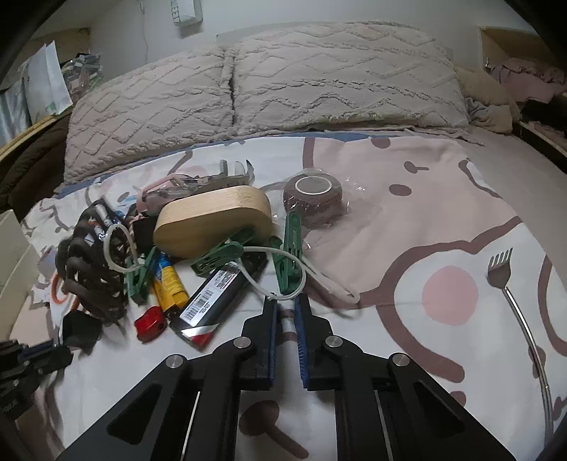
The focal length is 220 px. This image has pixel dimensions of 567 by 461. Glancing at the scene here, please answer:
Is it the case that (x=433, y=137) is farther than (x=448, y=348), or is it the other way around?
(x=433, y=137)

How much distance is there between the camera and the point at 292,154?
23.2cm

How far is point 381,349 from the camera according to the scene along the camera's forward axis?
93 mm

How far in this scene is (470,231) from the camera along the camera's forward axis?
134mm

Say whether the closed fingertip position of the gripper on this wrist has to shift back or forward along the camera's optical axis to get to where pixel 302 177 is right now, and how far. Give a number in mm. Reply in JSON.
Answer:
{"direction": "forward", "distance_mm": 49}

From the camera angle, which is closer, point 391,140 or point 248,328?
point 248,328

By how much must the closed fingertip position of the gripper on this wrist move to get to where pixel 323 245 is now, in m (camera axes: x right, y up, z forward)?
(0.026, 0.036, 0.024)

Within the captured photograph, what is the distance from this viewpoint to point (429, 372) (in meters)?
0.077

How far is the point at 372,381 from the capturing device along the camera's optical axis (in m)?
0.061

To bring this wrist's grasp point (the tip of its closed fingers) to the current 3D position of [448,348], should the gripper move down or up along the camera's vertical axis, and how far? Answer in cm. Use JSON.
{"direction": "down", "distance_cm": 1.9}

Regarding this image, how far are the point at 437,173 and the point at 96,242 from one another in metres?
0.321

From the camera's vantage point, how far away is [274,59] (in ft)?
1.336

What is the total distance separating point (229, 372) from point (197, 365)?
0.016 meters

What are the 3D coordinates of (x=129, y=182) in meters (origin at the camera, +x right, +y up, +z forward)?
(-0.245, 0.097, 0.272)

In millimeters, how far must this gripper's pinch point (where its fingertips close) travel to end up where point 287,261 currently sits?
27

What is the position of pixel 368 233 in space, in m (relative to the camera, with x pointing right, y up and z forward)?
(0.063, 0.008, 0.157)

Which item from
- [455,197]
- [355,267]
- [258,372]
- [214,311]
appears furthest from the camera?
[455,197]

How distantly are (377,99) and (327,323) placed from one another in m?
0.506

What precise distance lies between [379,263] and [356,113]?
0.401 metres

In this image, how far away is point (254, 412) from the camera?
0.077 meters

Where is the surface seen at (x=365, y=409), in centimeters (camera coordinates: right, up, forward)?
(2.2, -4.6, 4.5)

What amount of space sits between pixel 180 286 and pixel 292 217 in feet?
0.294

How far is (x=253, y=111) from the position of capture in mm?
440

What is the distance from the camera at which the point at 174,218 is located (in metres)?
0.132

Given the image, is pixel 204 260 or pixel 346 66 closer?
pixel 204 260

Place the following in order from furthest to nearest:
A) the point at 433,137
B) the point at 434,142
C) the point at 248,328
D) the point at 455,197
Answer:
the point at 433,137 > the point at 434,142 > the point at 455,197 > the point at 248,328

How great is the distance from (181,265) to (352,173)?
0.184 metres
